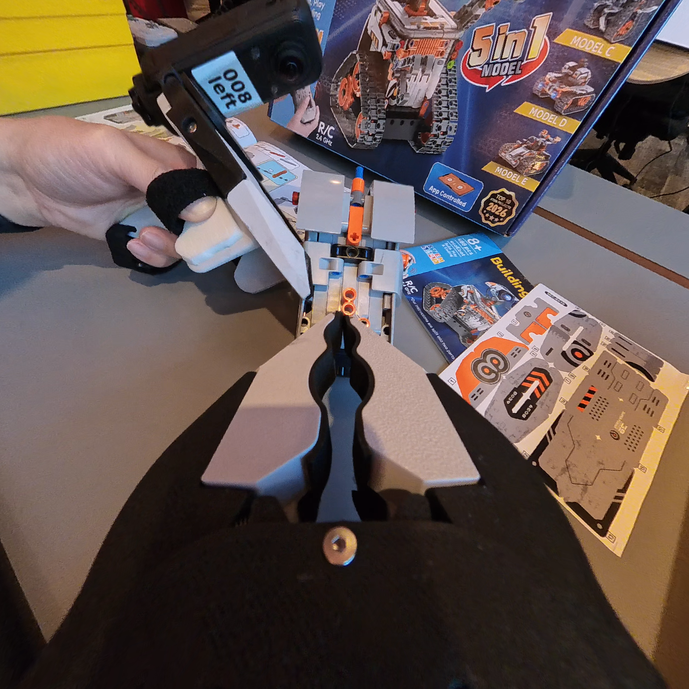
Prompt: How far does the camera sit from the spot at pixel x=484, y=330? Use centimetres. Leave out the unit.
Response: 23.1

Prompt: Is the spot at pixel x=623, y=231 further away from the camera than the spot at pixel x=613, y=432? Yes or no?
Response: yes

Prompt: How much distance separates the camera from the spot at pixel x=634, y=502? Use centimetres. Leave out the unit.
Response: 17.1

Prompt: i need the depth for the spot at pixel x=376, y=226
Use centimetres. Leave out the unit.
Response: 15.9

Prompt: I'd like to know the distance between the spot at pixel x=170, y=261 and the spot at pixel x=400, y=263. Use centimetres. Leave out the unit.
Response: 16.5

Prompt: What distance separates the spot at pixel x=400, y=263 from the camera? Use centimetres. Leave out the unit.
Response: 16.5

Prompt: How far is the spot at pixel x=170, y=261 from me, looking through this camera? Use centimetres. Leave out the unit.
Response: 20.9

Prompt: Next, the distance between the spot at pixel x=634, y=502 and the spot at pixel x=613, y=432. Use centimetres. Leave out the unit.
Response: 4.3

